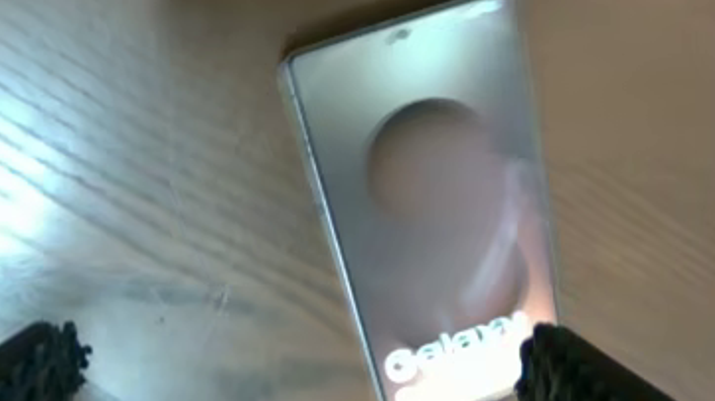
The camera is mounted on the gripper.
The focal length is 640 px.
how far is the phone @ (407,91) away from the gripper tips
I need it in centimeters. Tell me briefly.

It's 12.8 centimetres.

